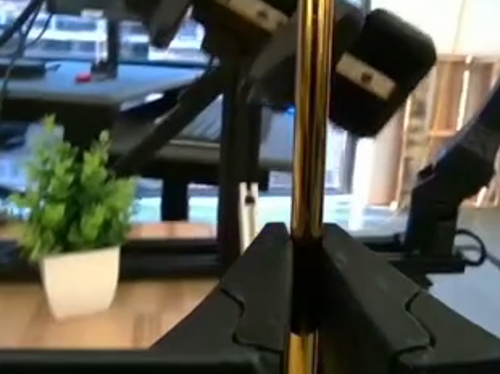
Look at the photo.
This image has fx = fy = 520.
the white pot camera depth:
19 in.
